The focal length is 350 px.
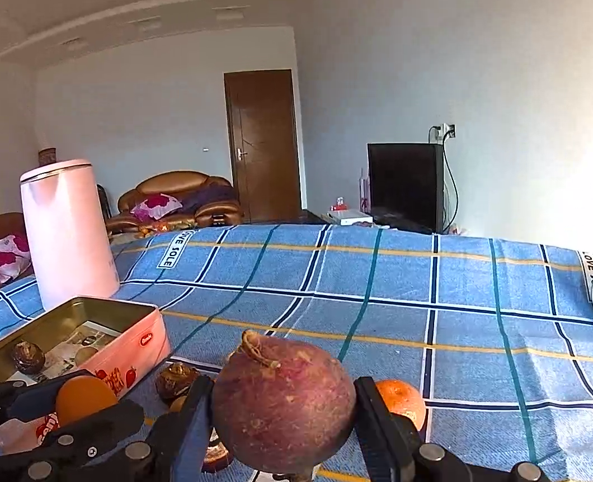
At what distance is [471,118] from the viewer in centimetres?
141.9

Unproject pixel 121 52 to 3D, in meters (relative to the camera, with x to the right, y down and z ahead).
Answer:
(-2.198, -2.573, 3.597)

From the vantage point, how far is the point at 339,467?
16.9 cm

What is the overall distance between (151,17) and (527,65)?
149.18 inches

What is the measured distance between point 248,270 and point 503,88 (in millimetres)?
1381

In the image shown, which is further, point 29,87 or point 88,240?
point 29,87

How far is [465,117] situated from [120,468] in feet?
5.839

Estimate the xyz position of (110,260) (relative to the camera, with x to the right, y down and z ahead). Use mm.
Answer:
(-286, 21, 476)

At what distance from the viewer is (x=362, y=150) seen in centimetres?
272.0

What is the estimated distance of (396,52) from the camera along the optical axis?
1.935 m

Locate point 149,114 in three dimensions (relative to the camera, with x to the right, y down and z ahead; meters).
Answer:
(-1.813, -1.671, 3.884)

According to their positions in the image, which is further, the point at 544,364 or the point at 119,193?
the point at 119,193

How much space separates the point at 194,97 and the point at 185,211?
1645mm

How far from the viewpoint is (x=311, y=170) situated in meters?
4.282

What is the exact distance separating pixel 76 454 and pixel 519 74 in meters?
1.592

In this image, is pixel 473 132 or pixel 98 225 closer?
pixel 98 225

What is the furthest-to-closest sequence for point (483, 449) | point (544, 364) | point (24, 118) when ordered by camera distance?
1. point (24, 118)
2. point (544, 364)
3. point (483, 449)

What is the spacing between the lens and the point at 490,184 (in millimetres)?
1373

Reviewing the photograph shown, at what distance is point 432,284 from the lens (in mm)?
382

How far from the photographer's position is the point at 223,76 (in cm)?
404.1

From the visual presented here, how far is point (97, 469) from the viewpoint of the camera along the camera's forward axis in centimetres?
5.8

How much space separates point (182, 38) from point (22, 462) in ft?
15.809

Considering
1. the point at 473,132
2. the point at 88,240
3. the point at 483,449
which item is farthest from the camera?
the point at 473,132
